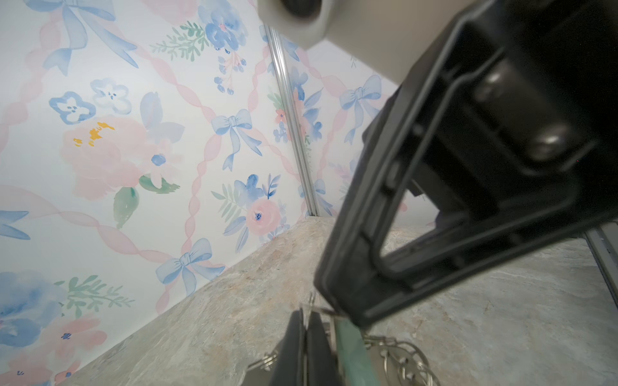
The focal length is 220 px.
depth of the point at 364,61 4.1 inches
Along the optical axis, what's the offset from the point at 236,317 to the point at 211,34? 7.1 inches
What's the depth to the point at 237,279? 22.7 inches
